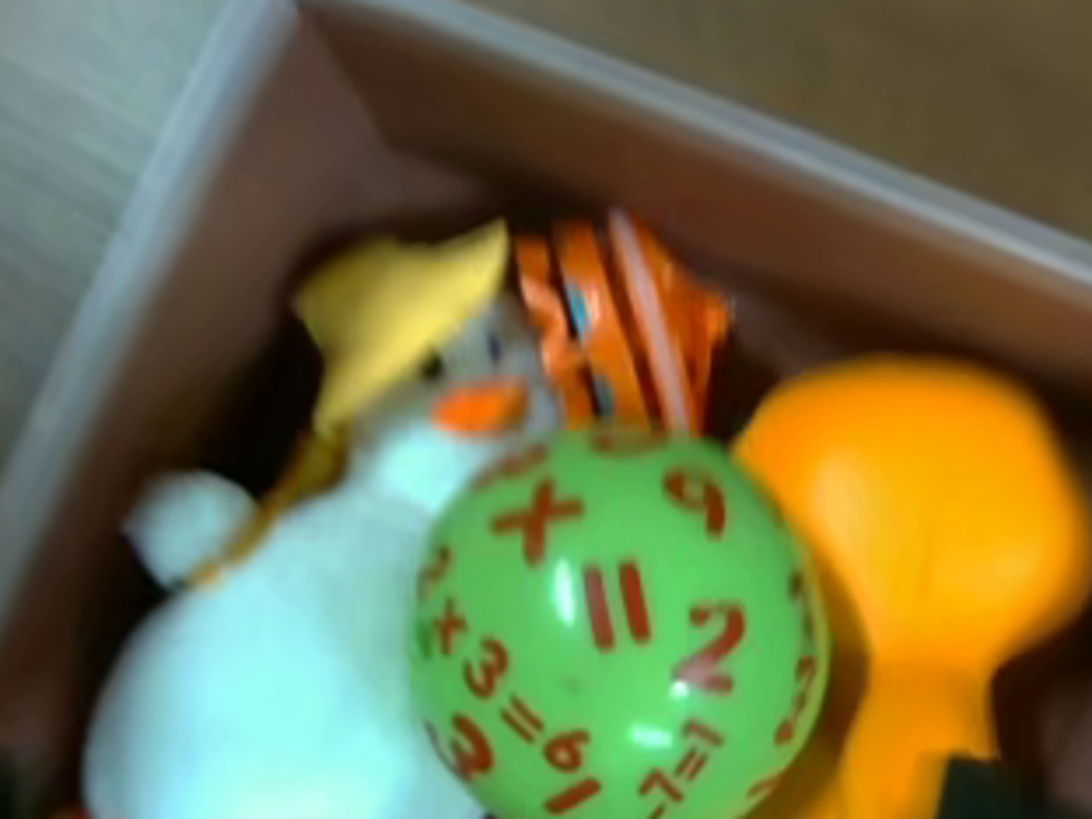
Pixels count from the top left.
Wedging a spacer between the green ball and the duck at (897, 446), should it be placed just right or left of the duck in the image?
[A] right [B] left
[B] left
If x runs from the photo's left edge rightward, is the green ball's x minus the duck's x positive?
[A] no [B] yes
[A] no
